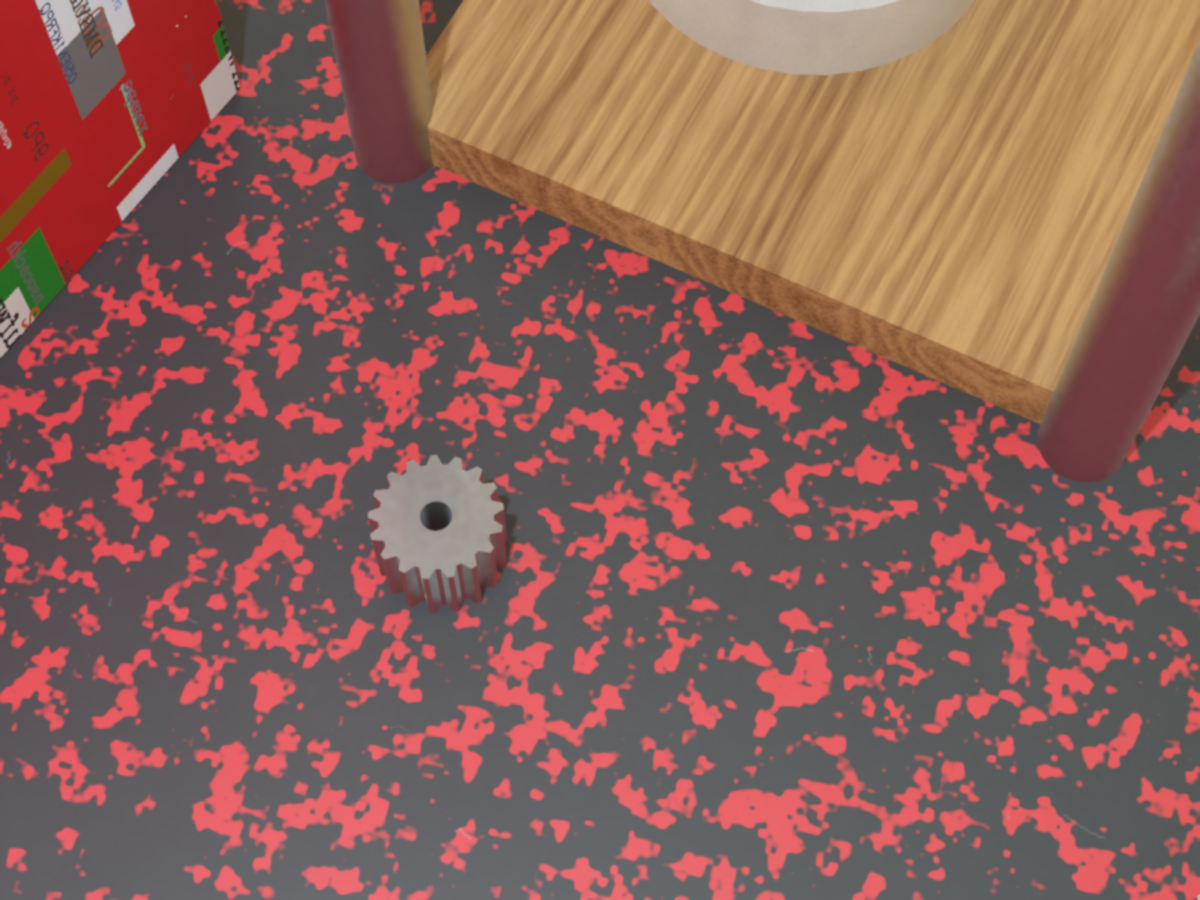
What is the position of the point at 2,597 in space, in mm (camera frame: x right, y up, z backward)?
(-132, -33, -454)

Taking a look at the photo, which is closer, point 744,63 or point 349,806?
point 349,806

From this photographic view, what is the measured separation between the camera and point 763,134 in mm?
488

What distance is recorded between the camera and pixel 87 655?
447 mm

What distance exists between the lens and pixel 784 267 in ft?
1.548

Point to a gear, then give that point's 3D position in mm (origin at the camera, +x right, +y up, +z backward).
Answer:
[439,534], at (-34, -18, -438)

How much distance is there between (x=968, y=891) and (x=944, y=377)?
119mm

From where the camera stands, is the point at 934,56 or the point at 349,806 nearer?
the point at 349,806

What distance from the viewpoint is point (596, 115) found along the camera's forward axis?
0.491 metres

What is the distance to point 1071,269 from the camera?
0.471m

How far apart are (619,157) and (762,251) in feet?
0.138

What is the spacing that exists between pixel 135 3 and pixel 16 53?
0.124 feet

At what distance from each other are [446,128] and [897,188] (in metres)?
0.108

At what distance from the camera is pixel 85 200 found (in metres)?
0.477

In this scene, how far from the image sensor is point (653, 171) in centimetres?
48.4

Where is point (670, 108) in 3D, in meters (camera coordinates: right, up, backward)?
(0.017, 0.082, -0.491)

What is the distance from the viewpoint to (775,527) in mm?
460

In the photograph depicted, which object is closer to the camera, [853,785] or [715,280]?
[853,785]
